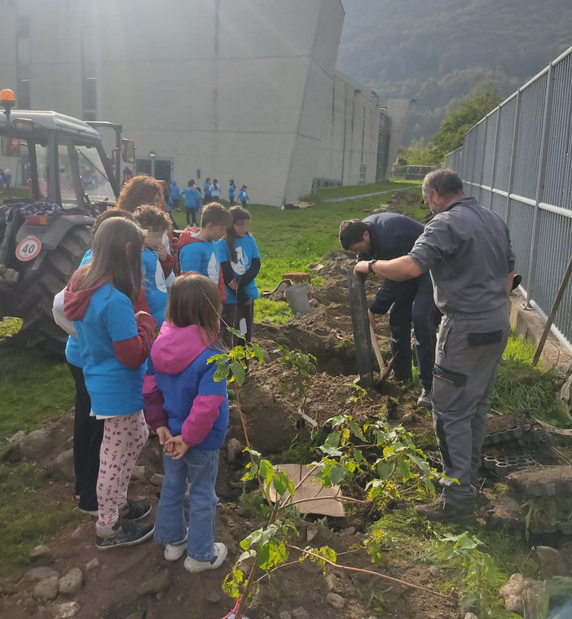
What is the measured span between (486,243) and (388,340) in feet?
10.5

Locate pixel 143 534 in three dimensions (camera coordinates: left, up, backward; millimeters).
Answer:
(732, -1153, -2934)

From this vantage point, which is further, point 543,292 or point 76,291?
point 543,292

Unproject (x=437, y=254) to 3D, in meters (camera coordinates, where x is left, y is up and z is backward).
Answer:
(-0.81, 0.29, -3.04)

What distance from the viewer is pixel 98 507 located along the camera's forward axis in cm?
316

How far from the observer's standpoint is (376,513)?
3.40 m

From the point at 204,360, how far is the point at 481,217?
1.76 meters

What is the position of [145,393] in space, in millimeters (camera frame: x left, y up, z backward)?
(651, -391, -2656)

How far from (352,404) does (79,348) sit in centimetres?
224

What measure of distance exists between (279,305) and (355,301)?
3.65 m

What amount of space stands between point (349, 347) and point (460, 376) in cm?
300

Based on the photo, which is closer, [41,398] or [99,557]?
[99,557]

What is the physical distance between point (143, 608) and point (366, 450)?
1933 millimetres

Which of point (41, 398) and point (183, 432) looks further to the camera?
point (41, 398)

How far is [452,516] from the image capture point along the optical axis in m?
3.22

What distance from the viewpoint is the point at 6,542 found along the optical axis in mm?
3010

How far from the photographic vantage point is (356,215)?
21.9 meters

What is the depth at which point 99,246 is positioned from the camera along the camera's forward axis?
2.78 meters

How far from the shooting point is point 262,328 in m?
6.55

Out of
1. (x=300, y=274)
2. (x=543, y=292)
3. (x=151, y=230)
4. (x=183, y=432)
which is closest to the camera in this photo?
(x=183, y=432)

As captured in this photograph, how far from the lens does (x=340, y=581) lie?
2.65m

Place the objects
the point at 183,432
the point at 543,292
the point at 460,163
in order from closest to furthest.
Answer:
the point at 183,432 < the point at 543,292 < the point at 460,163

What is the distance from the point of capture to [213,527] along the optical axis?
2.69 m
